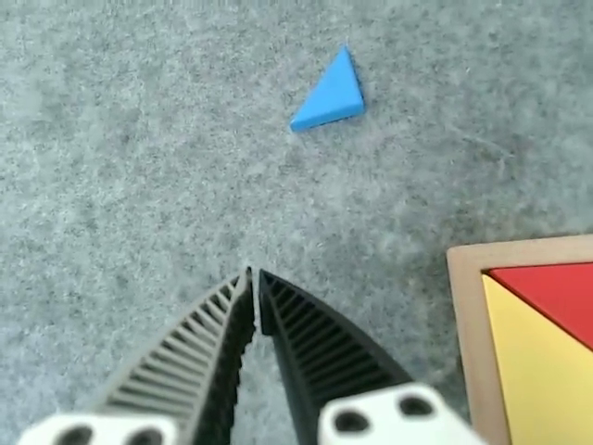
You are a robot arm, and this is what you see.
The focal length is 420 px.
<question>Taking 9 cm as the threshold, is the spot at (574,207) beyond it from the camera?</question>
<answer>yes</answer>
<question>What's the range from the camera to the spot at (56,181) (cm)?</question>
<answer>roughly 21 cm</answer>
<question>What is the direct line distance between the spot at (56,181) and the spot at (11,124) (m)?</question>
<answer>roughly 0.05 m</answer>
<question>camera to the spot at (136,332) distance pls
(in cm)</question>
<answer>roughly 18 cm</answer>
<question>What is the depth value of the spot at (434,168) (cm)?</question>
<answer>roughly 18 cm</answer>
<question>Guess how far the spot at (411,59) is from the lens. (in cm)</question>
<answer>roughly 19 cm</answer>
